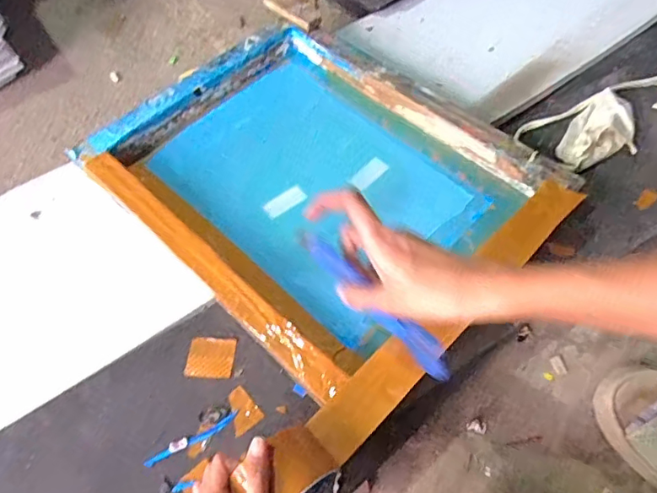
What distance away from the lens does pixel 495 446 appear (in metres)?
0.537

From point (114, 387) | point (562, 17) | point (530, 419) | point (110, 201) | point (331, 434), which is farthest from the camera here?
point (562, 17)

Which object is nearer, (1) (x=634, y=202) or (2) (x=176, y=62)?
(1) (x=634, y=202)

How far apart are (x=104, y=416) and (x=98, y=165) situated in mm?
280

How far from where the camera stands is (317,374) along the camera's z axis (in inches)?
18.23

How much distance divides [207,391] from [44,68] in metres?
0.600

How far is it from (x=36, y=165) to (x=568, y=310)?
70.2 centimetres

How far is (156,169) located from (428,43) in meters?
0.426

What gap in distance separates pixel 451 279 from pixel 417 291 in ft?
0.076

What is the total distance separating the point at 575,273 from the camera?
12.22 inches

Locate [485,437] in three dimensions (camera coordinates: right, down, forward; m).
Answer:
(0.163, 0.199, 0.540)

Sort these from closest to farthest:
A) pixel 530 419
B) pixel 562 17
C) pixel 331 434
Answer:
1. pixel 331 434
2. pixel 530 419
3. pixel 562 17

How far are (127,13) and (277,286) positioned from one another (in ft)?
1.933

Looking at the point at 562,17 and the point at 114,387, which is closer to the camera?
the point at 114,387

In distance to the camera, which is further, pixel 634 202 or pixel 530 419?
pixel 634 202

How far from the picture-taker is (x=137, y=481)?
465 millimetres

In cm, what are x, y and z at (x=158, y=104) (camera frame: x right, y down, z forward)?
(-21.1, -17.7, 64.5)

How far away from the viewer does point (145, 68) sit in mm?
799

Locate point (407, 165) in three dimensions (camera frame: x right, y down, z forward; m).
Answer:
(0.096, -0.098, 0.628)

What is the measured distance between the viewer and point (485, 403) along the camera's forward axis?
552 mm

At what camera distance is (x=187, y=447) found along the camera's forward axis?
1.568ft

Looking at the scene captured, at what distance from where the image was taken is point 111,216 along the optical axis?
1.972 ft

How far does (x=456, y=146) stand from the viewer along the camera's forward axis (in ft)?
2.078
